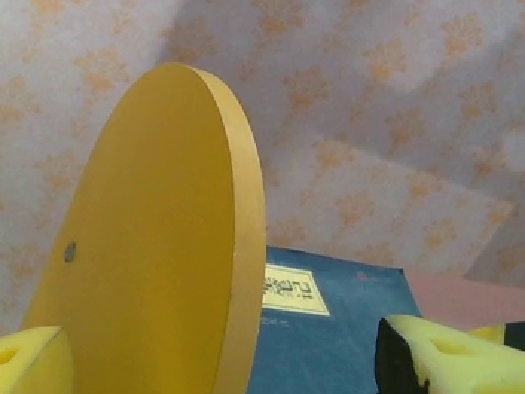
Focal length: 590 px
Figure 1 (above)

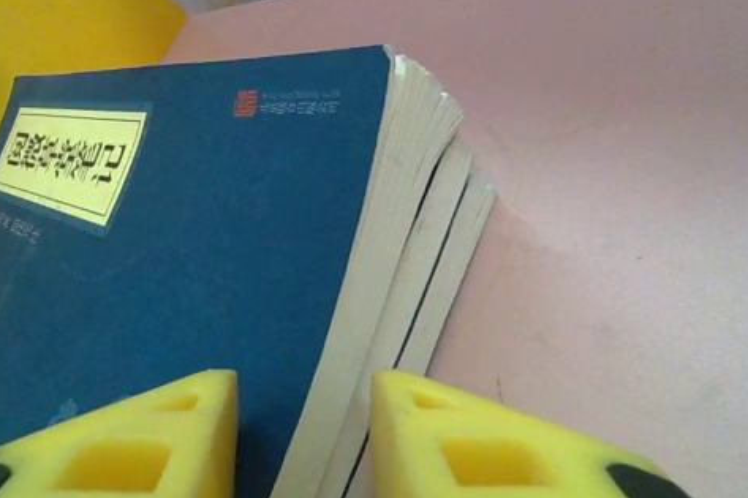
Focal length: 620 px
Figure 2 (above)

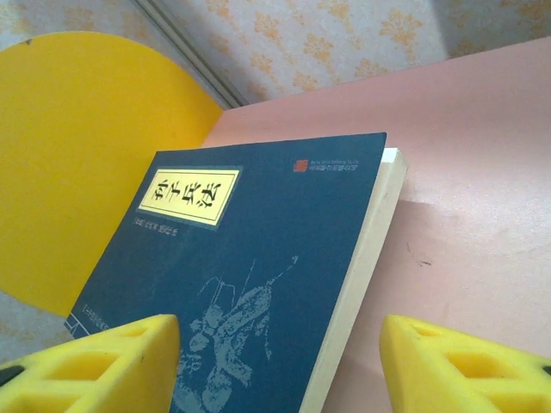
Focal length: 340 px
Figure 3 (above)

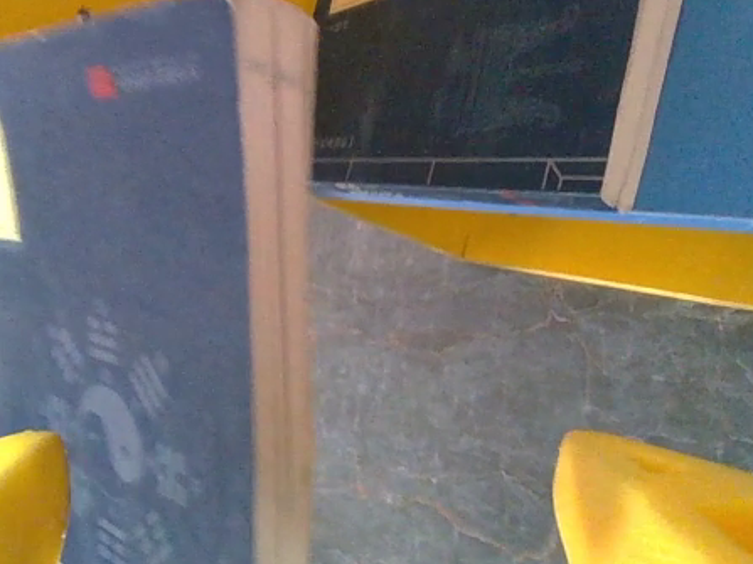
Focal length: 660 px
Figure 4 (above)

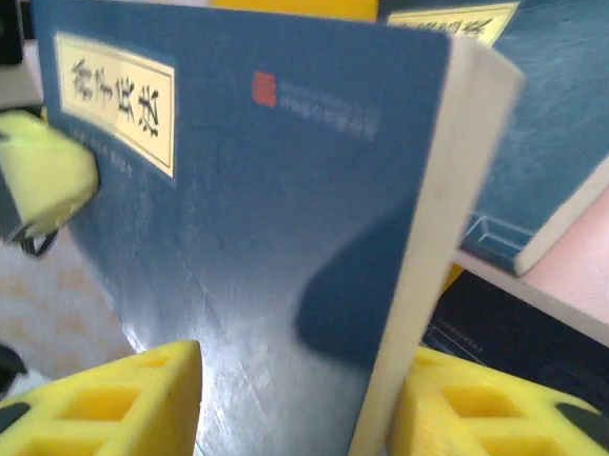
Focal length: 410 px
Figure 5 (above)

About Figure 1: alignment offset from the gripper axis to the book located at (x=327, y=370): right: 0.046 m; down: 0.146 m
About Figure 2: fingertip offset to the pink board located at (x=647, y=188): right: 0.057 m; up: 0.024 m; forward: 0.022 m
